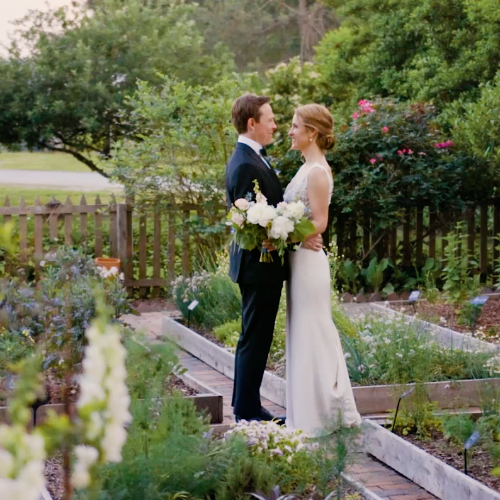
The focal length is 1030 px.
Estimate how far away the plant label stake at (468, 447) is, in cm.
444.1
